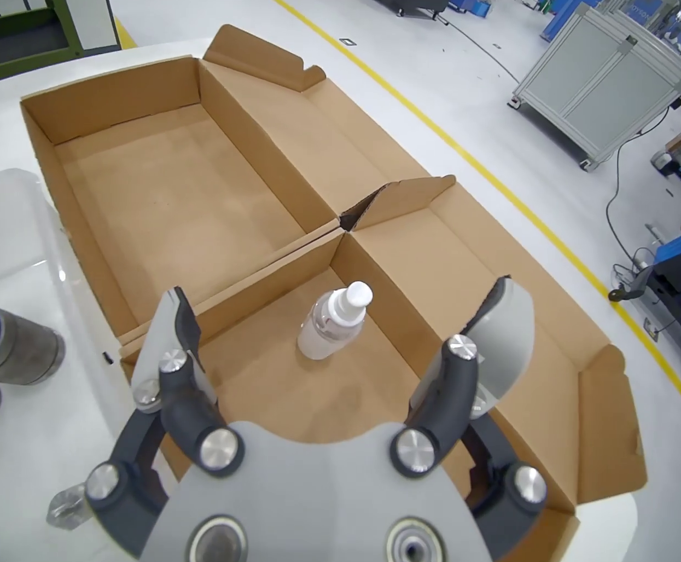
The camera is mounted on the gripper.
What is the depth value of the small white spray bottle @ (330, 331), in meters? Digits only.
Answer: 0.186
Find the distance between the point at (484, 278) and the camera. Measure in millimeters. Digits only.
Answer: 368
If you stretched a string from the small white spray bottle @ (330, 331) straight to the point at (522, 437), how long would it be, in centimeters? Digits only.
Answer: 19.7
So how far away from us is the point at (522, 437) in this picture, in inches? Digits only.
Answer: 8.9
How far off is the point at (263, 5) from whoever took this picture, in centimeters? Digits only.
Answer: 194.4
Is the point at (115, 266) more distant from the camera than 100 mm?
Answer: Yes
